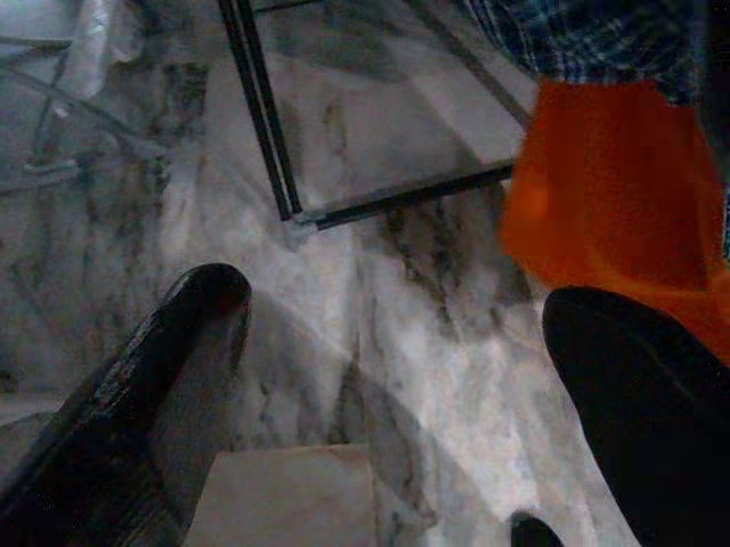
Point column 191, row 325 vs point column 170, row 264, which is nearer the lens?
point column 191, row 325
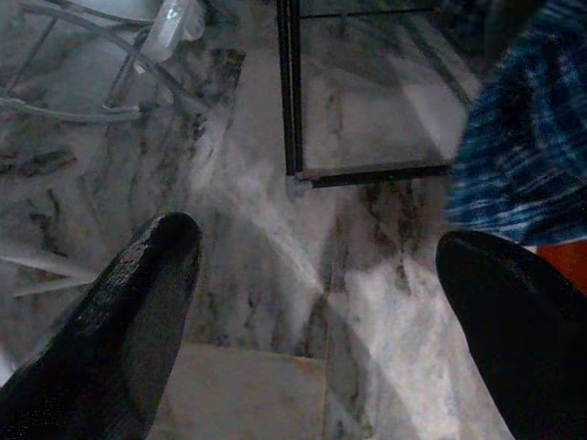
Point column 415, row 135 vs point column 448, row 244, which is nearer the lens?
point column 448, row 244
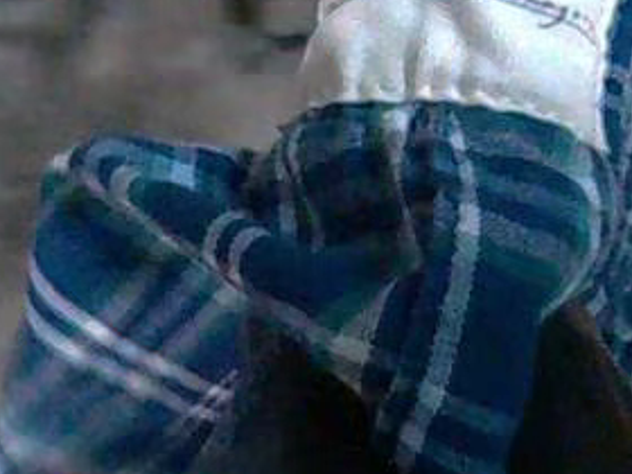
Point column 154, row 364 vs point column 344, row 375, which is nearer the lens?
point column 344, row 375
